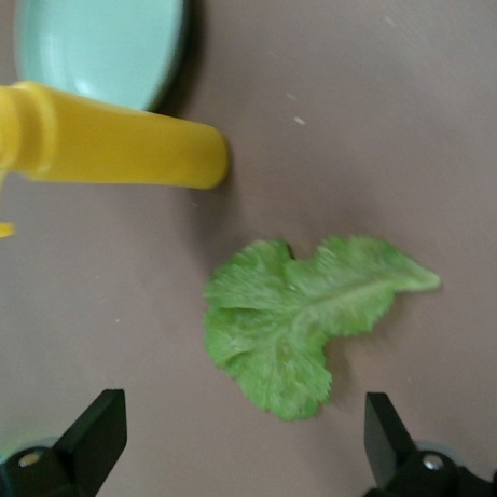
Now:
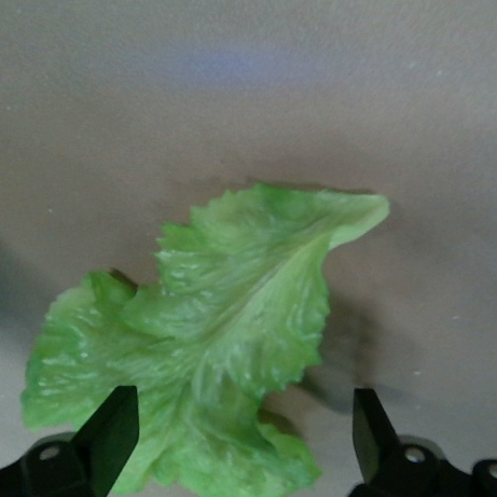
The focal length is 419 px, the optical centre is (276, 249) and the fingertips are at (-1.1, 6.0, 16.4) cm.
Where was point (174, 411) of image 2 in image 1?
[271, 330]
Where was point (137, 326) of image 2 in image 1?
[287, 274]
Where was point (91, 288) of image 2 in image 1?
[274, 245]
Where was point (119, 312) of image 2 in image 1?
[282, 263]
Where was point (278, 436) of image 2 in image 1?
[322, 368]
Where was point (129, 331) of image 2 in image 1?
[280, 275]
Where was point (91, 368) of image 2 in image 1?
[252, 281]
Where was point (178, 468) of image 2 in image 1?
[244, 369]
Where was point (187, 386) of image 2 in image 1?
[287, 320]
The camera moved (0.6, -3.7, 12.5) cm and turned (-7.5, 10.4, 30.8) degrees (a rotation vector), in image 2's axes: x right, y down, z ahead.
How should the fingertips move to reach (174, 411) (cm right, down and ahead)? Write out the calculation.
Same point in image 1: (271, 330)
Lens distortion: small
Corrected for the turn = (271, 330) rotated by (7.5, -10.4, -30.8) degrees = (226, 288)
Disparity in y = 288 − 411 = -123 px
Pixels from centre = 288 − 249 = 39 px
Depth = (focal length × move down − pixels from centre × move ahead) ÷ disparity = (419 × (-3.7) − 39 × 12.5) ÷ (-123) = (-1550.3 − 487.5) ÷ (-123) = -2037.8 ÷ (-123) = 16.6 cm
Right of the camera = (x − centre x) × depth ÷ focal length = (174 − 276) × 16.6 ÷ 419 = -4.0 cm
Down from the camera = (y − centre y) × depth ÷ focal length = (411 − 249) × 16.6 ÷ 419 = 6.4 cm
From the fingertips = (right, down, depth) − fingertips = (-4.0, 6.4, 16.6) − (-1.1, 6.0, 16.4) = (-2.9, 0.4, 0.2) cm
If I closed now, would that point be between the fingertips? maybe
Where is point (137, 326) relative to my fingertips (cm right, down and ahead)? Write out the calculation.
Same point in image 1: (287, 274)
Lens distortion: small
Corrected for the turn = (287, 274) rotated by (7.5, -10.4, -30.8) degrees = (211, 232)
Disparity in y = 232 − 326 = -94 px
Pixels from centre = 232 − 249 = -17 px
Depth = (focal length × move down − pixels from centre × move ahead) ÷ disparity = (419 × (-3.7) − (-17) × 12.5) ÷ (-94) = (-1550.3 − (-212.5)) ÷ (-94) = -1337.8 ÷ (-94) = 14.2 cm
Right of the camera = (x − centre x) × depth ÷ focal length = (137 − 276) × 14.2 ÷ 419 = -4.7 cm
Down from the camera = (y − centre y) × depth ÷ focal length = (326 − 249) × 14.2 ÷ 419 = 2.6 cm
From the fingertips = (right, down, depth) − fingertips = (-4.7, 2.6, 14.2) − (-1.1, 6.0, 16.4) = (-3.6, -3.4, -2.2) cm
If I closed now, would that point be between the fingertips? no
